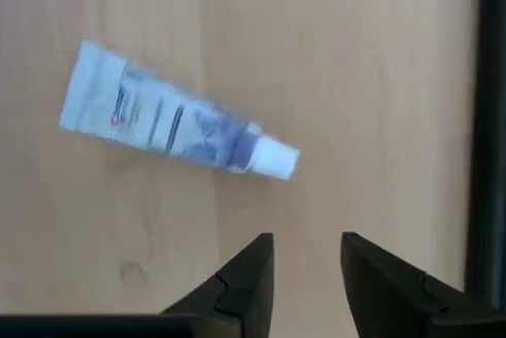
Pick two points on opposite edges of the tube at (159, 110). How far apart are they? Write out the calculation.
True span ≈ 9.9 cm
Opposite edges: (69, 83), (298, 153)
Span in pixels = sqrt((298 - 69)^2 + (153 - 83)^2) = 239 px
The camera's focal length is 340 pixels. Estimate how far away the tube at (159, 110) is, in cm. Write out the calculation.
Distance from the camera = focal length * true span / span in pixels = 340 * 9.9 / 239 = 14.1 cm
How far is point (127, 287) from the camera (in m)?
0.155
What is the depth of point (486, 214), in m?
0.205
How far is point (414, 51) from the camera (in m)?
0.182
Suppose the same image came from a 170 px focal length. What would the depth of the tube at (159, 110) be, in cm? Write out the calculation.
Distance from the camera = focal length * true span / span in pixels = 170 * 9.9 / 239 = 7.0 cm
